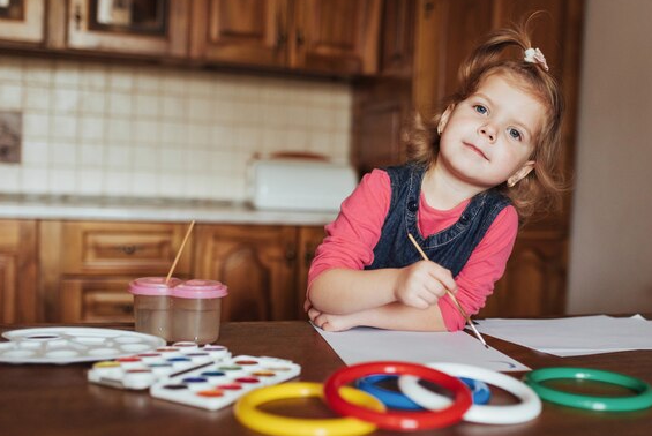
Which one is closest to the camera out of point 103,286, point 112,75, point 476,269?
point 476,269

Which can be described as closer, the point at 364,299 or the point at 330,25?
the point at 364,299

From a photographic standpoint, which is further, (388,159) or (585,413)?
(388,159)

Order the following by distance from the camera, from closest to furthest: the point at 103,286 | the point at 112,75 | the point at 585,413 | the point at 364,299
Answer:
the point at 585,413
the point at 364,299
the point at 103,286
the point at 112,75

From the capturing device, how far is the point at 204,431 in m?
0.60

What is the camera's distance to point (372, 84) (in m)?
3.02

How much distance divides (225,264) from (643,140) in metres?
1.44

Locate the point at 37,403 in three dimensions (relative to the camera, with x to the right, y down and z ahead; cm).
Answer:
(-25, 16, 66)

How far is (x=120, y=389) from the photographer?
70 cm

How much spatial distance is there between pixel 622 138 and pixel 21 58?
7.20ft

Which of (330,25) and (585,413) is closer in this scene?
(585,413)

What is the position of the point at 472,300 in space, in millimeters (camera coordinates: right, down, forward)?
(242, 136, 1232)

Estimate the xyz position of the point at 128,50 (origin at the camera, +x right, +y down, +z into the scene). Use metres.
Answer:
(-0.70, -0.60, 2.67)

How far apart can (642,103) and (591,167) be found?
35 centimetres

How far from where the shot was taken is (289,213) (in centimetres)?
268

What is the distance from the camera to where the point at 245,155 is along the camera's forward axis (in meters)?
3.10

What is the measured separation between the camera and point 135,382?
0.69 meters

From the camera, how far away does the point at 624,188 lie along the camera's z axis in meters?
2.51

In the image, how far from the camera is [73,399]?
0.67 m

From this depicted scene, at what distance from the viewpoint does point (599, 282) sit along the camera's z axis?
267 centimetres

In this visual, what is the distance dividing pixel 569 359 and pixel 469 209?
44 cm

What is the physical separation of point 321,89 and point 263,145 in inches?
13.8

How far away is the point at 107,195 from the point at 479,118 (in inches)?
81.2
